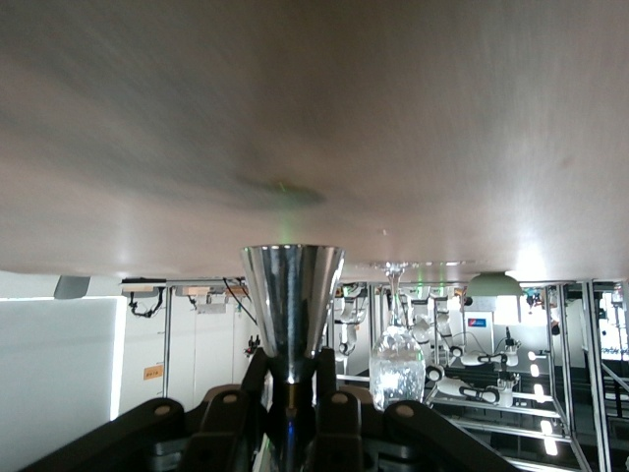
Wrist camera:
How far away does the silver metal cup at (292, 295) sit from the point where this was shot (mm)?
129
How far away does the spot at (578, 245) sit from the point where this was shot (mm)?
318
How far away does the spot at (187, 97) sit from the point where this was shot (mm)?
66
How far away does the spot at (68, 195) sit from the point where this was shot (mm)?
133
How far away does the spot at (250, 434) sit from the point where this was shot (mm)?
116
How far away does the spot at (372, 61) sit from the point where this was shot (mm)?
56
